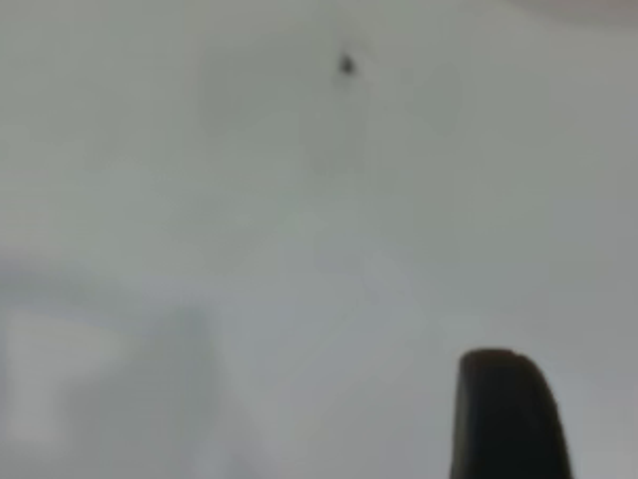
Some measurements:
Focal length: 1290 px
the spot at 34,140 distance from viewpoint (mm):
298
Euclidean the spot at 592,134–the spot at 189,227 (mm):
121
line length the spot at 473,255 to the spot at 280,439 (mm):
71
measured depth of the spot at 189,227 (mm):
312
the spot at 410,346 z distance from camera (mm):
335
